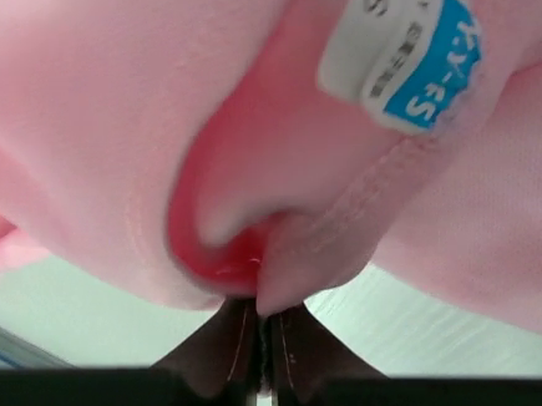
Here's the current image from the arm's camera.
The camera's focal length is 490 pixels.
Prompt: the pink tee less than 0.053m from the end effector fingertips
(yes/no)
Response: No

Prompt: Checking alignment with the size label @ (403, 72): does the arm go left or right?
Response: Right

